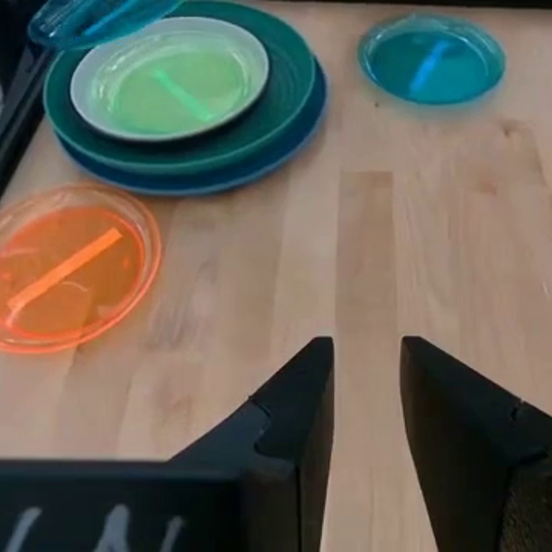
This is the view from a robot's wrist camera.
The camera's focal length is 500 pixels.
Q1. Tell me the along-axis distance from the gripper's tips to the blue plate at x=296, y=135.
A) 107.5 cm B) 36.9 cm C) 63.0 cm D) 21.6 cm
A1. B) 36.9 cm

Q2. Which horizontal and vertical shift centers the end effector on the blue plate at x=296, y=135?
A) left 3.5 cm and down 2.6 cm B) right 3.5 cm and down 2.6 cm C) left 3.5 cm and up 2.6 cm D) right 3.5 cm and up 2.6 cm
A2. C) left 3.5 cm and up 2.6 cm

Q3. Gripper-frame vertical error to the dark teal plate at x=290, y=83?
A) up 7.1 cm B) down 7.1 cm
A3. A) up 7.1 cm

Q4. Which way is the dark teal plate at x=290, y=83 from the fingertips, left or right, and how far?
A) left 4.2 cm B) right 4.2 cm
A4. A) left 4.2 cm

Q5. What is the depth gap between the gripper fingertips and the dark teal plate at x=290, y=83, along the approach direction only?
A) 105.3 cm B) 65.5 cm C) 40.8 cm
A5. C) 40.8 cm

